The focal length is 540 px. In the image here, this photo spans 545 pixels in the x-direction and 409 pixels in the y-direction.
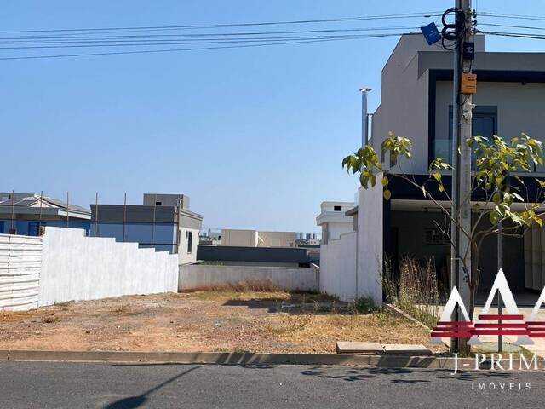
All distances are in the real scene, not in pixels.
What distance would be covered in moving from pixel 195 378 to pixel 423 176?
1064 cm

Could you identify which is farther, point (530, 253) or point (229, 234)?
point (229, 234)

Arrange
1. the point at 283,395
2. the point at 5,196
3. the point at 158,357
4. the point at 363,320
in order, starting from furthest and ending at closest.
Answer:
the point at 5,196 > the point at 363,320 > the point at 158,357 > the point at 283,395

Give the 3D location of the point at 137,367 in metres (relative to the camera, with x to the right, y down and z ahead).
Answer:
(-2.05, 2.47, 8.25)

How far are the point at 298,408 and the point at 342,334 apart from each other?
4.84 metres

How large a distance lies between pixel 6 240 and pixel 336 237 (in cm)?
2587

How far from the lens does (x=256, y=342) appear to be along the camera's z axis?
1000 centimetres

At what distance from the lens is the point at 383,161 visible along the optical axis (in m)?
24.1

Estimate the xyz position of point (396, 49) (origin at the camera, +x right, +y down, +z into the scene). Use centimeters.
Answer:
(561, -700, 2466)

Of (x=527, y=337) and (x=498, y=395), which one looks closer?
(x=498, y=395)

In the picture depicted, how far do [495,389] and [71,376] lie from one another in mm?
5700

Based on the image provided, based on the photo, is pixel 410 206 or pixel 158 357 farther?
pixel 410 206

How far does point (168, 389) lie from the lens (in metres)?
6.84

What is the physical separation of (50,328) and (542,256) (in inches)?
676

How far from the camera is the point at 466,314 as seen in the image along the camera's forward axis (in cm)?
911

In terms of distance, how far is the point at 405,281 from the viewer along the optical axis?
539 inches

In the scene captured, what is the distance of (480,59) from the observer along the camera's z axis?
62.0 feet

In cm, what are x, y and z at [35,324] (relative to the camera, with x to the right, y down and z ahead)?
(-540, 273, 1240)

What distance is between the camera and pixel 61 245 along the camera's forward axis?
17.8m

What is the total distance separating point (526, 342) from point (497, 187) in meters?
3.31

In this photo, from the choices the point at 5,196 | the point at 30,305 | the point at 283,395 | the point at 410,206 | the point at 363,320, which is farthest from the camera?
the point at 5,196

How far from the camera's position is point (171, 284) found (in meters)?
29.4

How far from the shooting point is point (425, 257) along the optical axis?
21.6m
